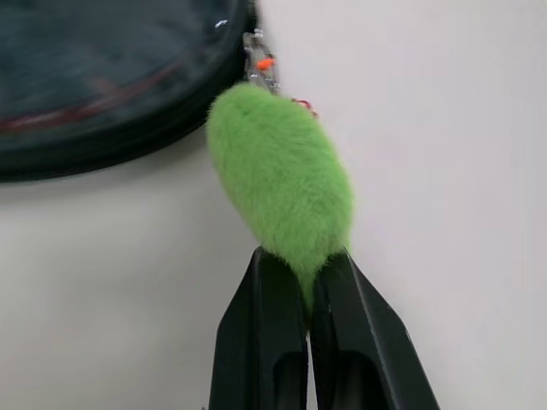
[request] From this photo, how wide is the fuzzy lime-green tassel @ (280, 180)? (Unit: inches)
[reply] My estimate is 1.0 in.
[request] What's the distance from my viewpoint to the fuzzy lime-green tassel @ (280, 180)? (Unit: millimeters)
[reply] About 80 mm from the camera.
